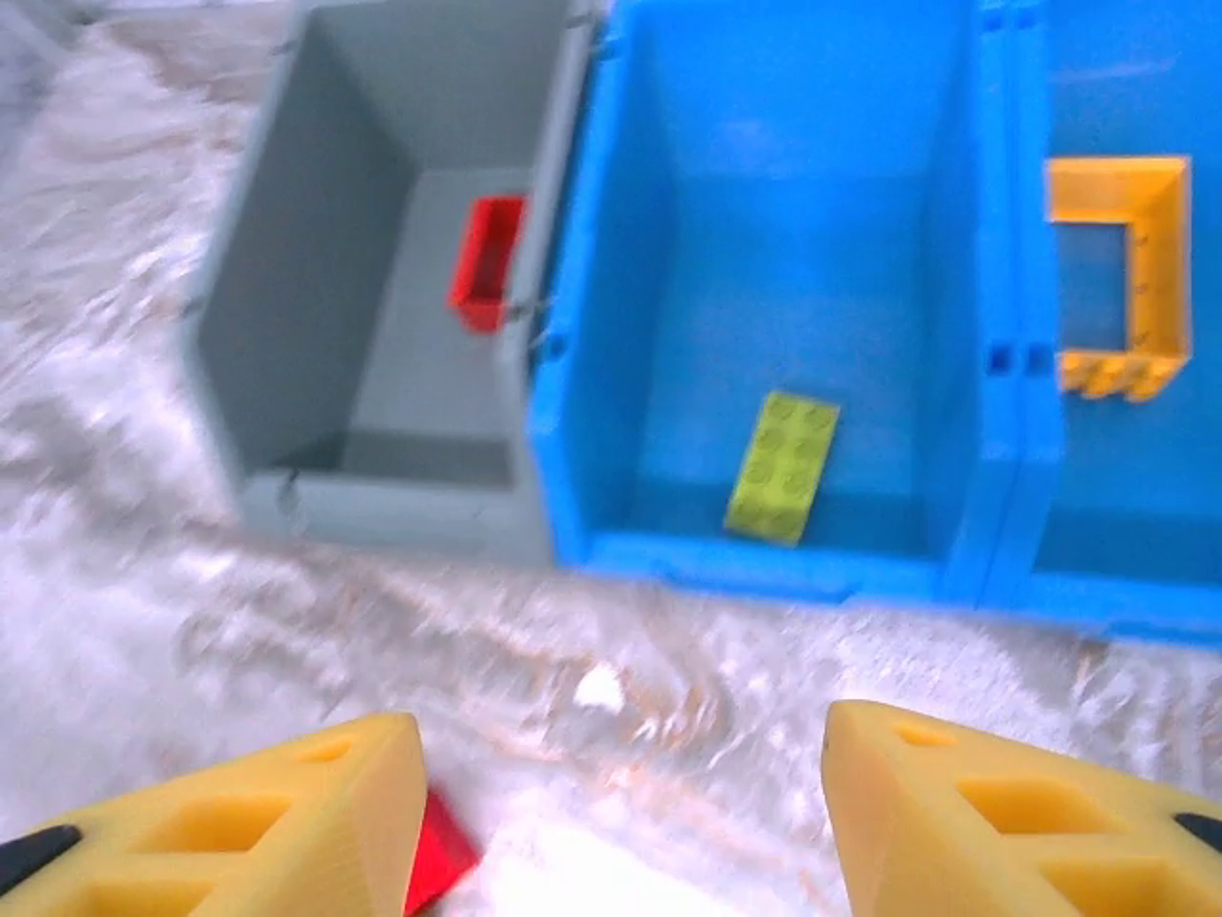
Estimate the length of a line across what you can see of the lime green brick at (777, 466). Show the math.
Actual size ≈ 3.1 cm
Opposite edges: (746, 456), (817, 479)
Apparent size = √((817 - 746)² + (479 - 456)²) = 75 px
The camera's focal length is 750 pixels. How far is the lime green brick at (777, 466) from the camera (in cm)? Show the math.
Distance = focal length × actual size / apparent size = 750 × 3.1 / 75 = 31.0 cm
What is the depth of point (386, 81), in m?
0.377
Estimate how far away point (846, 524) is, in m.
0.323
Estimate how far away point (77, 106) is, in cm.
55.5
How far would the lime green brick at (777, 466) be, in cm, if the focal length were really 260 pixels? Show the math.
Distance = focal length × actual size / apparent size = 260 × 3.1 / 75 = 10.7 cm
